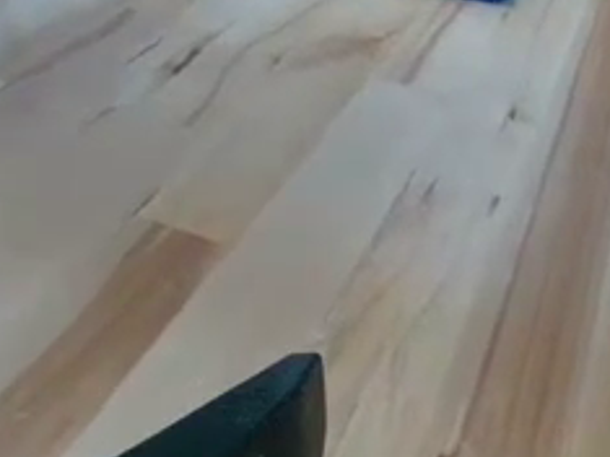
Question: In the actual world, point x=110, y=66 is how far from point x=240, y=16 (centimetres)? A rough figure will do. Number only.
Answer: 8

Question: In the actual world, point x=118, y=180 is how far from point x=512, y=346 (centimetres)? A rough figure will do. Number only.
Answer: 16

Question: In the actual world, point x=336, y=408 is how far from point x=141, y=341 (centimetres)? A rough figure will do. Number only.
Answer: 6

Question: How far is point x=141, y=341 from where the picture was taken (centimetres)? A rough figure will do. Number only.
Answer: 27

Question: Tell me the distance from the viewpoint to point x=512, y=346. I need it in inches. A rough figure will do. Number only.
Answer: 11

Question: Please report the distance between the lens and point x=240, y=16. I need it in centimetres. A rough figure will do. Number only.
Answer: 45

